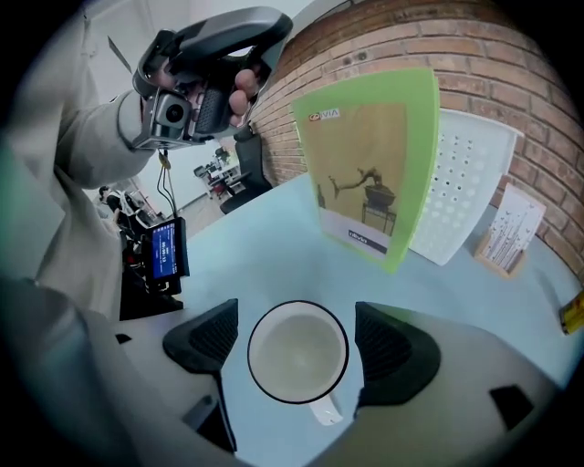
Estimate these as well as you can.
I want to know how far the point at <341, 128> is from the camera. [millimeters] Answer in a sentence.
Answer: The camera is 107 mm from the point at <341, 128>.
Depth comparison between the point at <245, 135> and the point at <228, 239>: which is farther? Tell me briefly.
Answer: Looks like the point at <245, 135>.
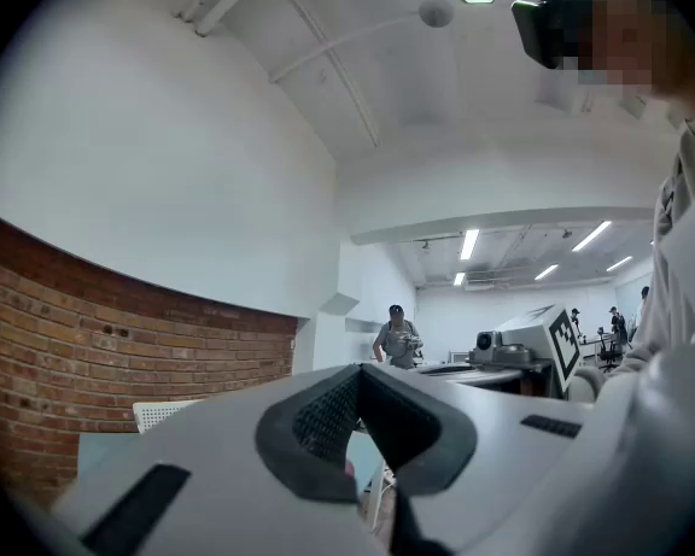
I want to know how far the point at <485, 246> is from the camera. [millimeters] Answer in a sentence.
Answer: The camera is 3720 mm from the point at <485, 246>.
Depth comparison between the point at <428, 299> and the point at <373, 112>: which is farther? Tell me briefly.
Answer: Looks like the point at <428, 299>.
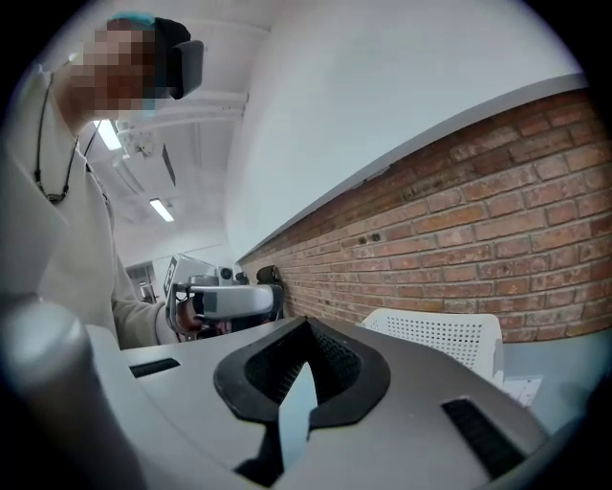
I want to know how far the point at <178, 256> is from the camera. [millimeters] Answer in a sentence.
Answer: The camera is 152 mm from the point at <178, 256>.
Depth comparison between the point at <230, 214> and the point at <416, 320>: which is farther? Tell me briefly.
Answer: Looks like the point at <230, 214>.
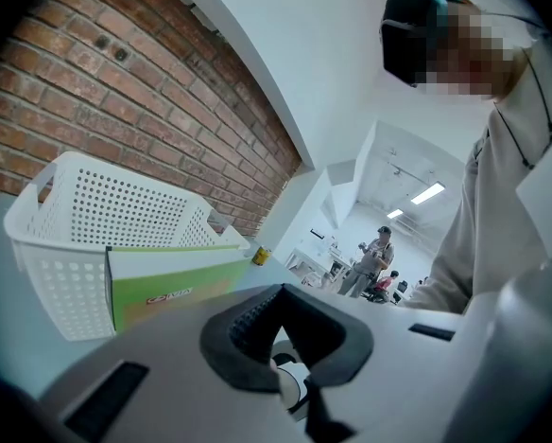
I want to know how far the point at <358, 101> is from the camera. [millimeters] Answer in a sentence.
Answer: The camera is 902 mm from the point at <358, 101>.
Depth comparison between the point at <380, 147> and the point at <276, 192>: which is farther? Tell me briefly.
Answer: Looks like the point at <380, 147>.
